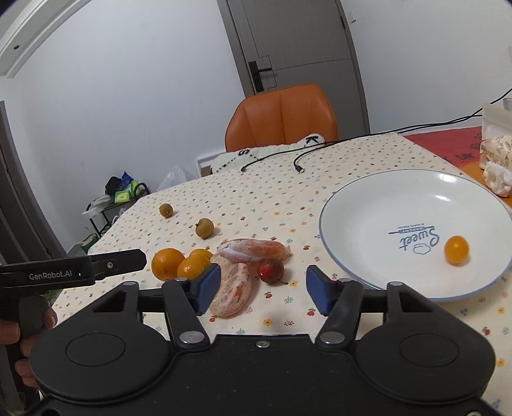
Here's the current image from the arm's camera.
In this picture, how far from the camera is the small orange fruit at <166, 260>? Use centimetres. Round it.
It's roughly 25cm from the lens.
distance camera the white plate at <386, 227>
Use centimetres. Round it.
Its depth is about 24cm.
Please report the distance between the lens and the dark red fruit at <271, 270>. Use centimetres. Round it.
I'd say 22cm.
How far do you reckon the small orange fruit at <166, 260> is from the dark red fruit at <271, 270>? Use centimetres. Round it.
12cm or so.
